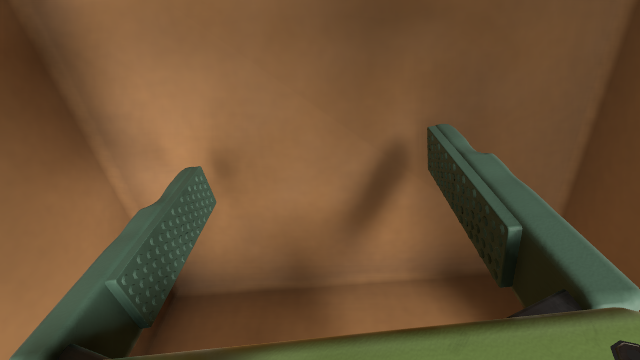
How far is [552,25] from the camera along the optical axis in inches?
5.41

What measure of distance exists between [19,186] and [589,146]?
0.884 ft

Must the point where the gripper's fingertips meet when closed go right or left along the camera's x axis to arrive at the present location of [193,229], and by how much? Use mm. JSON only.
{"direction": "left", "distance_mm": 51}

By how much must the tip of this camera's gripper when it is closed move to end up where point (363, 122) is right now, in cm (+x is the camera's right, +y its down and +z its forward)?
(2.6, -2.4, 1.6)

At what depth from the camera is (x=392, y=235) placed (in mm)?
202

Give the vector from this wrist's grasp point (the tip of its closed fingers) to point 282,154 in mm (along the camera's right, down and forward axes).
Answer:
(-18, -8, 27)

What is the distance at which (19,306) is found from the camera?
12.5cm

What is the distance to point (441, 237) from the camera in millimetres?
202

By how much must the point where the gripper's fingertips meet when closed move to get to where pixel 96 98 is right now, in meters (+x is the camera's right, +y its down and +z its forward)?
(-0.112, -0.036, 0.012)

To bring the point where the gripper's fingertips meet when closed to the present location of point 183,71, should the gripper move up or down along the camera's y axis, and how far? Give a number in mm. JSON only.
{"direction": "up", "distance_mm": 47}

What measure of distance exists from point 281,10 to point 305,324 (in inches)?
7.04

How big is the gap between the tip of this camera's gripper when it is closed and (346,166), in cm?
3.5

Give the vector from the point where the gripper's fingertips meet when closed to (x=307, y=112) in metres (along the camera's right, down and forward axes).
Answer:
(-0.004, -0.029, 0.014)

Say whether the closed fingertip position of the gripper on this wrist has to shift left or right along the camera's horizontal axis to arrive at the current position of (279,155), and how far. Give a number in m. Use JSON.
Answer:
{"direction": "left", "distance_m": 0.020}

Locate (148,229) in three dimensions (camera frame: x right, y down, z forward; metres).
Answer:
(-0.059, 0.017, 0.106)

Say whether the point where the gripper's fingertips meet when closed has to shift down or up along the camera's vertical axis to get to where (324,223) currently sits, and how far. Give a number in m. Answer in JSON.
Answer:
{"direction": "down", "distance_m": 0.034}

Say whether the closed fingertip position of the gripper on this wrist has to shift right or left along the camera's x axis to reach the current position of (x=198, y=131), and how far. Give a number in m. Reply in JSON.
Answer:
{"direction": "left", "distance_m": 0.063}

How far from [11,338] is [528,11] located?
252 mm

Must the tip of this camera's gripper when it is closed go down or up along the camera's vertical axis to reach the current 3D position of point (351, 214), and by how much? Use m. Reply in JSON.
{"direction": "down", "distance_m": 0.027}

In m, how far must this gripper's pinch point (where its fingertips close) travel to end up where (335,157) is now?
0.03
